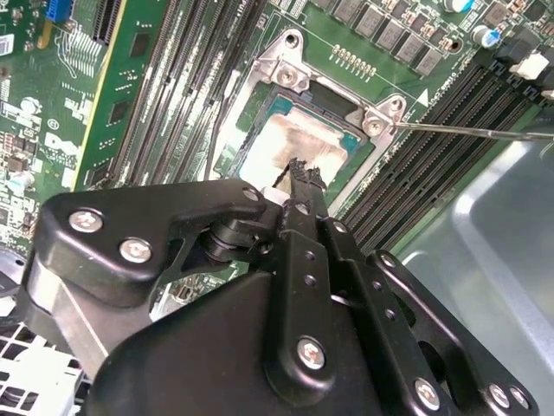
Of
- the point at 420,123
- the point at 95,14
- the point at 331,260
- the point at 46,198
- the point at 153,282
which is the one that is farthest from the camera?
the point at 46,198

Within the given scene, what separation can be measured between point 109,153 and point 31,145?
0.048m

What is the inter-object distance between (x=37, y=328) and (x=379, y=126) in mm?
144

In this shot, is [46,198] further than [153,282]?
Yes

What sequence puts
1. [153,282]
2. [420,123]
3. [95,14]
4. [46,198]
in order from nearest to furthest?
[153,282] → [95,14] → [420,123] → [46,198]

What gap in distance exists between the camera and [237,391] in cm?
5.6

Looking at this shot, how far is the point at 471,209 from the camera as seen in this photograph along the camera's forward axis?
0.181 meters

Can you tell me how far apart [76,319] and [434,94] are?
160 millimetres

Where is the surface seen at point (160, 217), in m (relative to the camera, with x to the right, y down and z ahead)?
(-0.027, 0.003, 0.082)

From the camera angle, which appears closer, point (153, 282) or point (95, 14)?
point (153, 282)

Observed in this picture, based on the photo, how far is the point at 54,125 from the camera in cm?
16.5

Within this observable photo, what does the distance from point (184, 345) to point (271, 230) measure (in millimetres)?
58

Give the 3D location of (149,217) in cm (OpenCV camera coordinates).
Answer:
(-2.9, 0.3, 8.0)

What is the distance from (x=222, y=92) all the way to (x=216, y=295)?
10.8 cm

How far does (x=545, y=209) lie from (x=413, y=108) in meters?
0.071

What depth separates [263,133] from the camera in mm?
159

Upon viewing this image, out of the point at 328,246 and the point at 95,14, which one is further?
the point at 95,14

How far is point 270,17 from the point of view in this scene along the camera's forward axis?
0.452 feet

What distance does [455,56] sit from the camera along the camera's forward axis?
0.479 ft

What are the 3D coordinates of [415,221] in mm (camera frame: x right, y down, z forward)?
(80, 9, 196)

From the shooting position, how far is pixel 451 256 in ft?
0.582

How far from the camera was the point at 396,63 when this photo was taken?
0.147 metres

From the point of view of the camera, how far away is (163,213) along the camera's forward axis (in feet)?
0.274
